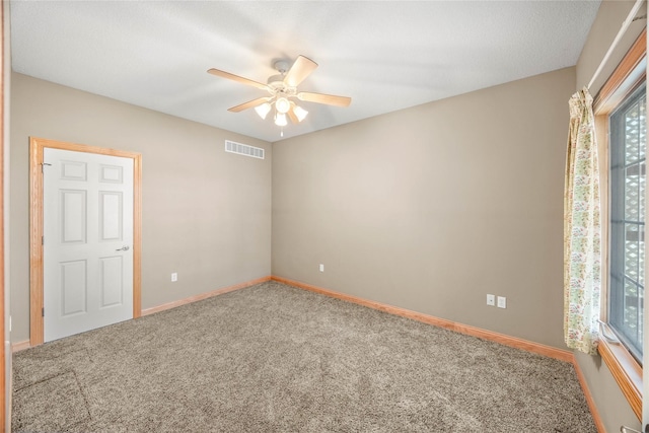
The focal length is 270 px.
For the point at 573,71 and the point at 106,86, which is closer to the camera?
the point at 573,71

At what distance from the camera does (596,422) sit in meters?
1.71

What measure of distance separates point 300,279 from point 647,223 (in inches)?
162

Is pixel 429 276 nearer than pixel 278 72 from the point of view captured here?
No

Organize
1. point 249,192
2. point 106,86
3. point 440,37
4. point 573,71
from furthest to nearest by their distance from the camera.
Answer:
point 249,192
point 106,86
point 573,71
point 440,37

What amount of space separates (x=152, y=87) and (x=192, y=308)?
2.73 metres

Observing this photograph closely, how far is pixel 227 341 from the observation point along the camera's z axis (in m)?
2.78

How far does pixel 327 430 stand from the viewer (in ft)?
5.50

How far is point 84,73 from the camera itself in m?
2.56

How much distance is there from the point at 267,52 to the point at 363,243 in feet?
8.56

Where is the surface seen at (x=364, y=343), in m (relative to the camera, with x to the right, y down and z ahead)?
(0.41, 1.30, 2.76)

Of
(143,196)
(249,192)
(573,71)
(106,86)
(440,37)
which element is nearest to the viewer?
(440,37)

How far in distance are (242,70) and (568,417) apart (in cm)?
365

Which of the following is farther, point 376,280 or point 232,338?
point 376,280

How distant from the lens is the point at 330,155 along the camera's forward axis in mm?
4215

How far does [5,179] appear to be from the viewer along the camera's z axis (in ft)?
3.55

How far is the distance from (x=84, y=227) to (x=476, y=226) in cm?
427

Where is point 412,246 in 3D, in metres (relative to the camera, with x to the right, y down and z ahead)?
(1.10, 0.38, 3.39)

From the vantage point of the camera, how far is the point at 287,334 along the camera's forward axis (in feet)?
9.66

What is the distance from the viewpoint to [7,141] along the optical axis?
1.46 m

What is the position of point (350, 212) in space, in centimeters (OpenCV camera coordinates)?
(38, -6, 399)

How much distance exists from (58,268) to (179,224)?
1.30 m

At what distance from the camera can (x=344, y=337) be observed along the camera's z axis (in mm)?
2891
